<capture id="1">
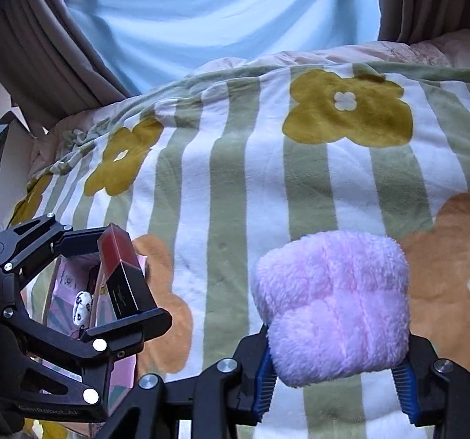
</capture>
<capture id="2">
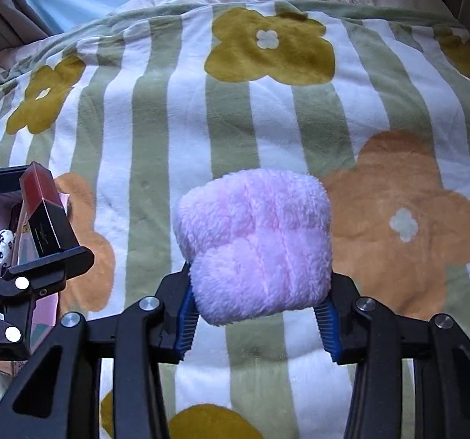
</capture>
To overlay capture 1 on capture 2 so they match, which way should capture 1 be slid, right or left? left
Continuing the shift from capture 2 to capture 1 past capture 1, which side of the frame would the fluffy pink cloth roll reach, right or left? right
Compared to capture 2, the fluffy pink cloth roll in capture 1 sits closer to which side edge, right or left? right
